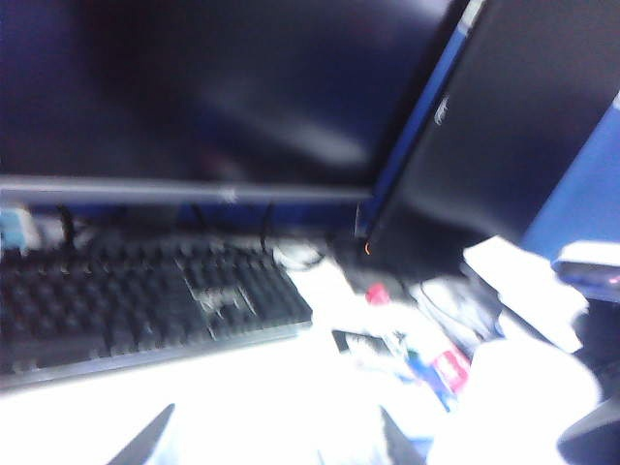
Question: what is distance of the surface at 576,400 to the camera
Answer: approx. 23.3 centimetres

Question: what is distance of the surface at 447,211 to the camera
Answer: approx. 73.2 centimetres

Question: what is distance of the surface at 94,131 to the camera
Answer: approx. 35.3 centimetres

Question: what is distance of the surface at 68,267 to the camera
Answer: approx. 42.2 centimetres

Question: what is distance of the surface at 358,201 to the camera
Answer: approx. 68.7 centimetres

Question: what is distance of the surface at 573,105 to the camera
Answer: approx. 68.9 centimetres

